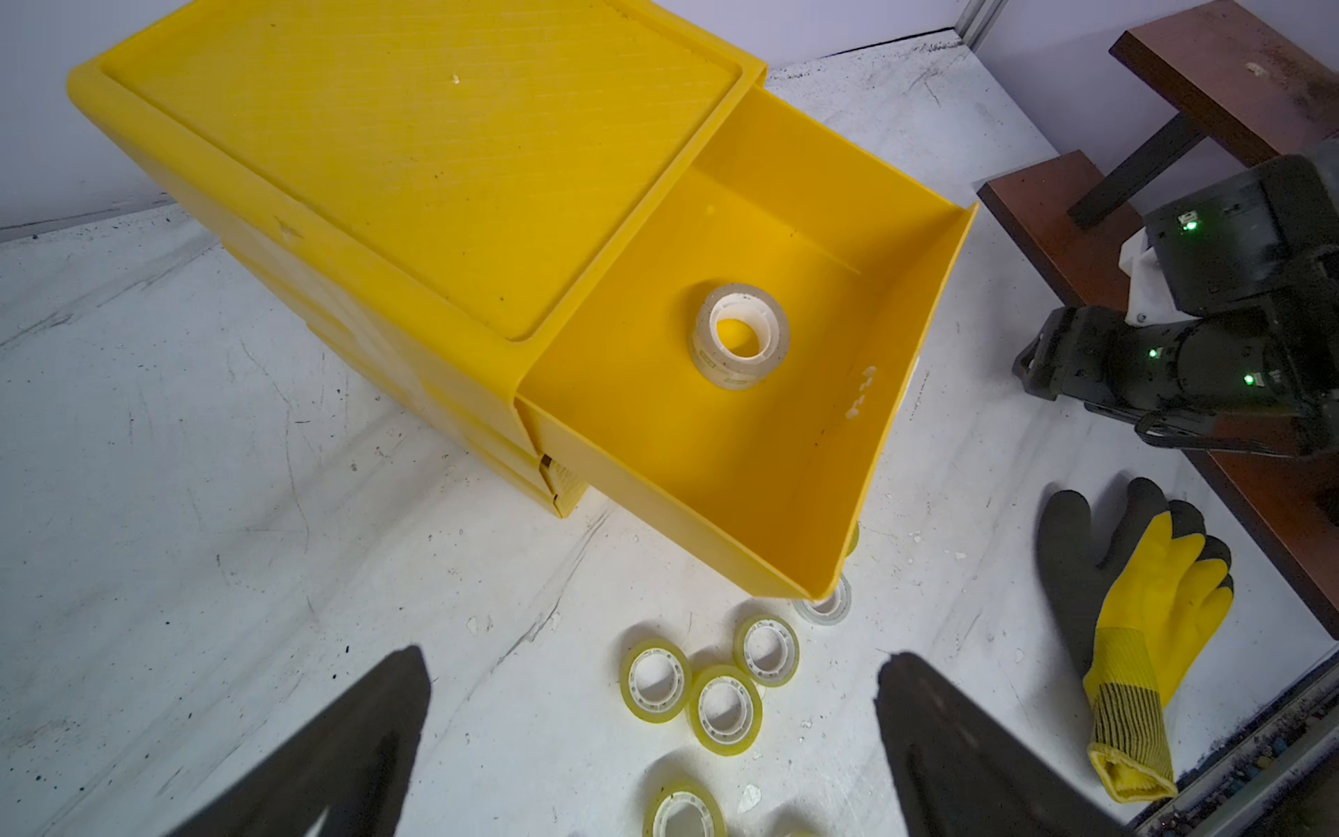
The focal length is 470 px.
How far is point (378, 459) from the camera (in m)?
0.355
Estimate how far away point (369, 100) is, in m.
0.185
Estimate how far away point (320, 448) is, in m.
0.353
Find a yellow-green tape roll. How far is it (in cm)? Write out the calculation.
Position in the image: (722, 699)
Endpoints: (688, 710), (761, 710)
Apparent span = 761 − 688 = 73 px
True span ≈ 4.8 cm
Depth = focal length × true span / apparent span = 470 × 4.8 / 73 = 30.9 cm
